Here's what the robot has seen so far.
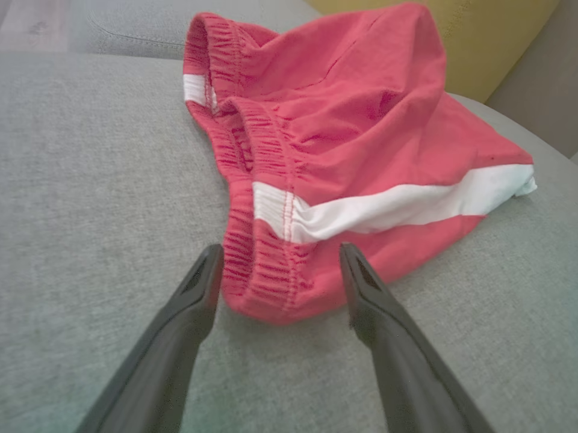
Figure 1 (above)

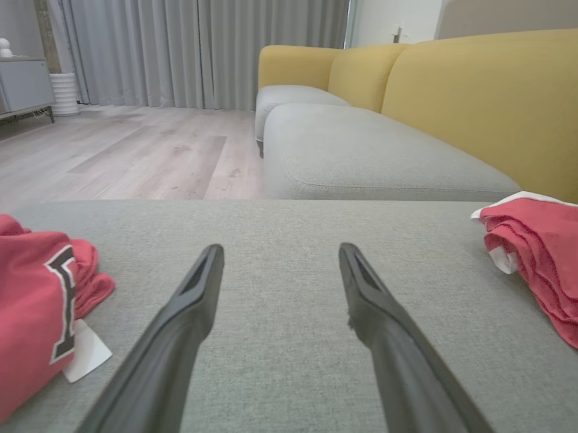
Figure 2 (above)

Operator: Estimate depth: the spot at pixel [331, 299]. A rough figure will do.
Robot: 222 millimetres
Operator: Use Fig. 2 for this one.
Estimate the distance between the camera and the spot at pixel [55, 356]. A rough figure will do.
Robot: 147 millimetres
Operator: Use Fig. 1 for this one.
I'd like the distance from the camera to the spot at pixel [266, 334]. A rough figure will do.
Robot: 106 millimetres
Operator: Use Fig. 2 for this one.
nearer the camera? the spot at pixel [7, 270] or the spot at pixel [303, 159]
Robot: the spot at pixel [7, 270]
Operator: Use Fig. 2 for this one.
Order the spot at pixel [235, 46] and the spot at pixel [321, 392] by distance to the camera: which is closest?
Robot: the spot at pixel [321, 392]
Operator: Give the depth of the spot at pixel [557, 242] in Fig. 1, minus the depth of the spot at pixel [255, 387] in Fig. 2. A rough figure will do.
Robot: 66 millimetres
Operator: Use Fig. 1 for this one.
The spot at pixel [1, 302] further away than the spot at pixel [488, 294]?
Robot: nope
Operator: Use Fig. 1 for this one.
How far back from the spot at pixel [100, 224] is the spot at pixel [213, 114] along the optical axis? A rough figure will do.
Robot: 57 millimetres
